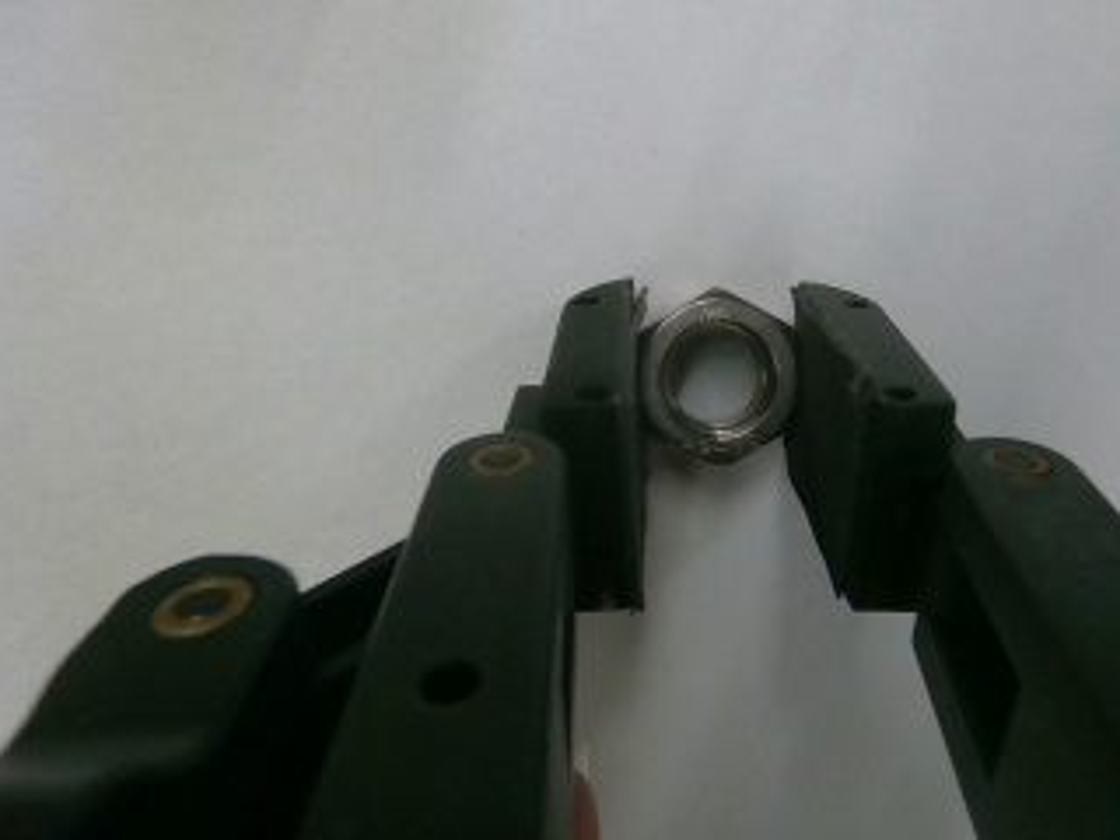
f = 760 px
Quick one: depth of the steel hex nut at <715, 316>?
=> 0.095 m
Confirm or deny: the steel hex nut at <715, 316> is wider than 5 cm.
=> no
